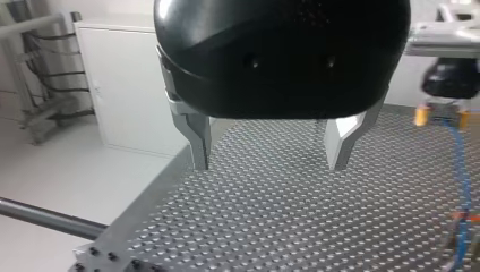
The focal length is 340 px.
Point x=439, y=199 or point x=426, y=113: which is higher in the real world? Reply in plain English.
The one that's higher is point x=426, y=113.
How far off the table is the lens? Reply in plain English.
The lens's height over the table is 15.3 inches.
